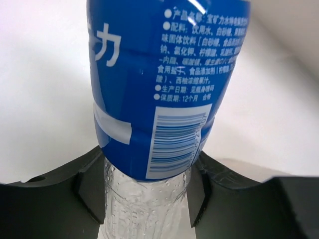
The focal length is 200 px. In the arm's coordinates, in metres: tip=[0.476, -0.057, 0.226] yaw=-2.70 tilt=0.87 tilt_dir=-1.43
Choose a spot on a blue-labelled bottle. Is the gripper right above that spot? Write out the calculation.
Blue-labelled bottle: at (164, 84)
Going straight down, the gripper lands at: (113, 123)
Offset right in the picture ≈ -0.016 m (measured parallel to the ground, though from here the point appears right of the landing spot)
Offset up in the picture ≈ 0.035 m
Picture right, in the arm's axes = (cos(yaw), sin(yaw)) = (cos(-2.70), sin(-2.70)) = (-0.904, -0.427)
Picture up, in the arm's axes = (-sin(yaw), cos(yaw)) = (0.427, -0.904)
Move = offset right × picture right + offset up × picture up = -0.016 × (-0.904, -0.427) + 0.035 × (0.427, -0.904) = (0.029, -0.025) m
Goal = tip + move = (0.476, -0.057) + (0.029, -0.025) = (0.505, -0.082) m
Distance to move = √(0.029² + (-0.025)²) = 0.038 m
Lined up (within 0.02 m)? 0.038 ≥ 0.02, so no
